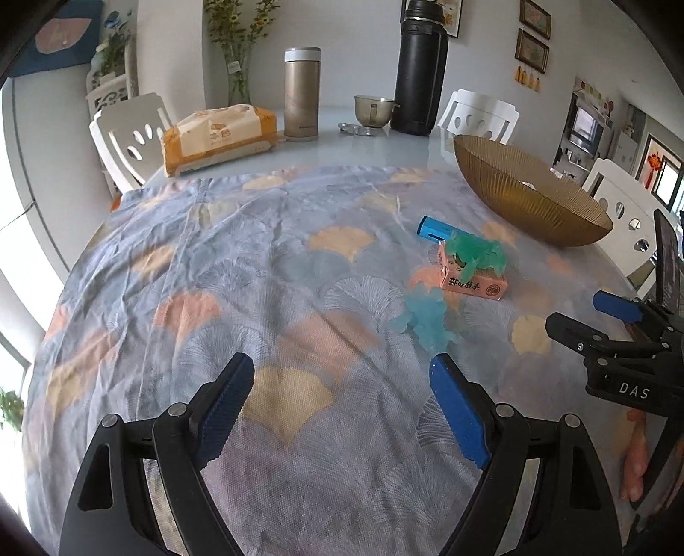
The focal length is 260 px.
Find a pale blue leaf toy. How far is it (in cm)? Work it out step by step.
Pixel: (426, 307)
Endpoints: (417, 338), (443, 295)
Span in pixels = sqrt((443 - 417)**2 + (338 - 295)**2) = 50 px
Actual span ~ 3.1 cm
Depth = focal length * actual span / span in pixels = 260 * 3.1 / 50 = 16.1 cm
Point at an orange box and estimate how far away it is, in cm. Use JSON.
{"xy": [483, 284], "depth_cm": 18.0}
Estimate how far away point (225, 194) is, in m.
0.28
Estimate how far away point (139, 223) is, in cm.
23.5
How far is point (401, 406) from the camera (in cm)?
12.8
